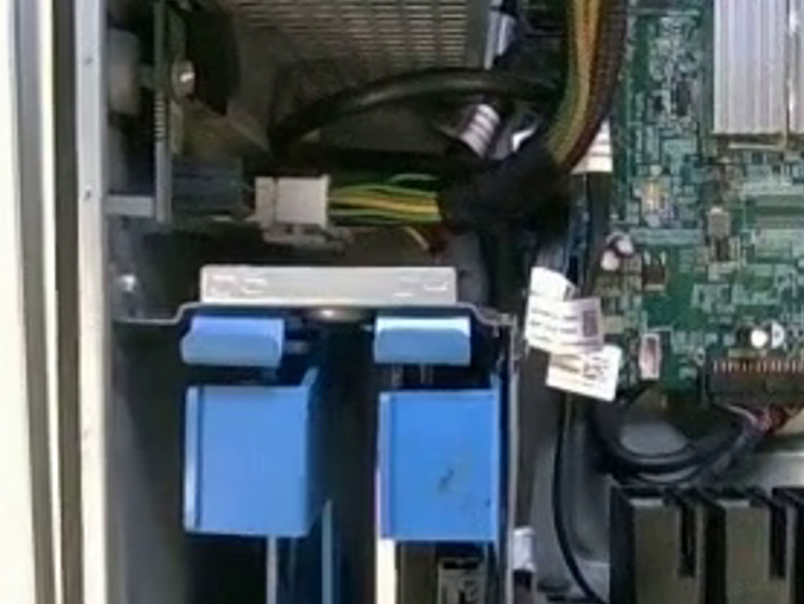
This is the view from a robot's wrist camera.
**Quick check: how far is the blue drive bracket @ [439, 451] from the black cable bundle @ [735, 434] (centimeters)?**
About 15.4 cm.

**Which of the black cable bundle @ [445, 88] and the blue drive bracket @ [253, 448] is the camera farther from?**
The black cable bundle.

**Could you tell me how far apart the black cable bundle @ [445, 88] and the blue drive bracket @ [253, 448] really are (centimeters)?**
About 9.6 cm.

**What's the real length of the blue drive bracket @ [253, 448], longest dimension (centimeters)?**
About 3.9 cm.

